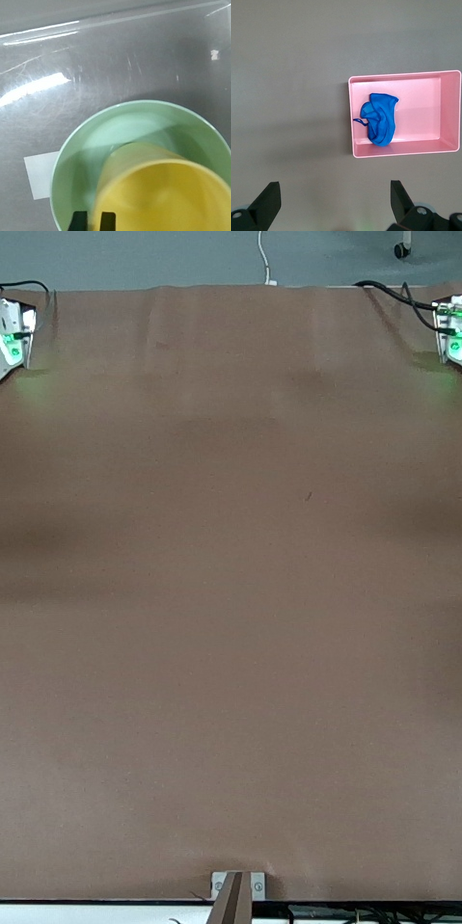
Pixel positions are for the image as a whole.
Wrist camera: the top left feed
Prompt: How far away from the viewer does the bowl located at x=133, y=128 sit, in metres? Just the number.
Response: 0.230

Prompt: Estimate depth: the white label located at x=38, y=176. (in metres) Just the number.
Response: 0.237

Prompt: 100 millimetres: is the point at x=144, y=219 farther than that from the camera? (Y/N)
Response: Y

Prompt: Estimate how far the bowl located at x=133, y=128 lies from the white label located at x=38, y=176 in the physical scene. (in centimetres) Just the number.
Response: 8.4

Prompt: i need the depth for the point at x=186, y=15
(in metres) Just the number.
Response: 0.221

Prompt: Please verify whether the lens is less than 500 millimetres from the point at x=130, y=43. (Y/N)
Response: Y

